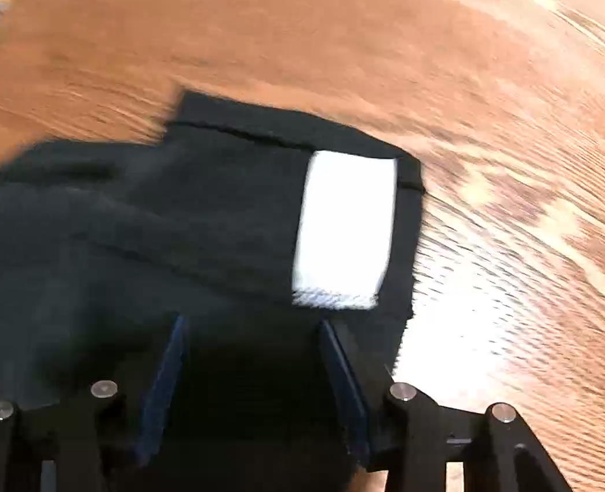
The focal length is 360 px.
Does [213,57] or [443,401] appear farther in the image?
[213,57]

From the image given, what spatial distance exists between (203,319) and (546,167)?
20.2cm

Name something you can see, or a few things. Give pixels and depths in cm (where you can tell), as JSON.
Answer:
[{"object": "broad wooden worktop", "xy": [361, 15], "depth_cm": 21.6}, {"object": "white rectangular label", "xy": [344, 230]}]

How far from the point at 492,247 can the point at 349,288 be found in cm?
7.8

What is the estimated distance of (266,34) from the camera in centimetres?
22.0

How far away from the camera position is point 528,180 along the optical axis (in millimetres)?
169

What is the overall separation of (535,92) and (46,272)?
316 millimetres

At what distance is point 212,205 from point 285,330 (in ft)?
0.216

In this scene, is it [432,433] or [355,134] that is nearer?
[432,433]

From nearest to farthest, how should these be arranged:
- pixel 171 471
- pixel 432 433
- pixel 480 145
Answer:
pixel 432 433 → pixel 171 471 → pixel 480 145

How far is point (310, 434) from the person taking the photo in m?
0.133

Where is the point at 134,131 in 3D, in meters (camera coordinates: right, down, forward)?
(-0.108, -0.074, 0.206)

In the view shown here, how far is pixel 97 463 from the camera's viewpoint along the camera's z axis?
48mm

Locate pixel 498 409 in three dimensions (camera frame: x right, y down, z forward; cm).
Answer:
(4.9, 3.9, 7.1)

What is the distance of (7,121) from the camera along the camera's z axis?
23.6cm

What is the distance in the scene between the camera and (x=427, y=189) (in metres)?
0.173

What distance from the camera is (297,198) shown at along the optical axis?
0.534 feet

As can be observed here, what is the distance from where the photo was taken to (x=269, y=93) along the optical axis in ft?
0.661
